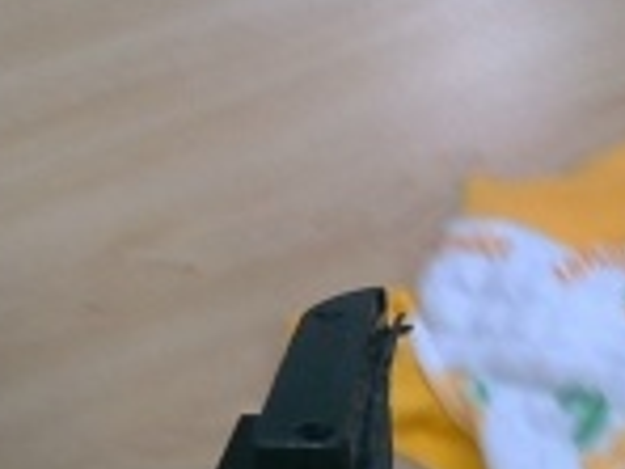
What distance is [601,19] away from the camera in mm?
341

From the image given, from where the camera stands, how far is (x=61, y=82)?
335 mm

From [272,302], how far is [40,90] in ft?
0.412

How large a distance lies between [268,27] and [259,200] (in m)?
0.087

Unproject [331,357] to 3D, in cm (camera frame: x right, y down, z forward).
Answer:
(0.2, 1.2, 8.6)

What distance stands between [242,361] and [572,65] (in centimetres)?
16.4

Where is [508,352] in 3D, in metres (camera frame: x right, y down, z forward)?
(0.049, 0.029, 0.221)

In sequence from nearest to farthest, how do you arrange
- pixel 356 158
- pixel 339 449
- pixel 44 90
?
pixel 339 449 < pixel 356 158 < pixel 44 90

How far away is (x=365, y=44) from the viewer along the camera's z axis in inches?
13.32

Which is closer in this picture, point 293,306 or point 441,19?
point 293,306

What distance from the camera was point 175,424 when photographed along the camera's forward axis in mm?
239

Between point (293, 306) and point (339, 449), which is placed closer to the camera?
point (339, 449)

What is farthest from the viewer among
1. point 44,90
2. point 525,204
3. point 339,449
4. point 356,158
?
point 44,90

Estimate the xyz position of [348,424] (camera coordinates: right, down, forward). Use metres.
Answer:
(0.003, 0.016, 0.075)

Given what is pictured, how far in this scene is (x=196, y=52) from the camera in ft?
1.119

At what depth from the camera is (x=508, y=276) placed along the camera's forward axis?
0.763ft

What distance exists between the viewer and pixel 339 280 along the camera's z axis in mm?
267

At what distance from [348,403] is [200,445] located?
0.164 meters

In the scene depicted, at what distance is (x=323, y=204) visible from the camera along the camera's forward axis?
0.287 m

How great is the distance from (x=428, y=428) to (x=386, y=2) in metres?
0.189

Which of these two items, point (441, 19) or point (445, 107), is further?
point (441, 19)

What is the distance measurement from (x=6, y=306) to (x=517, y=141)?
0.539 feet

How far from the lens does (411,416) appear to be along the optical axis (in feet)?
0.733
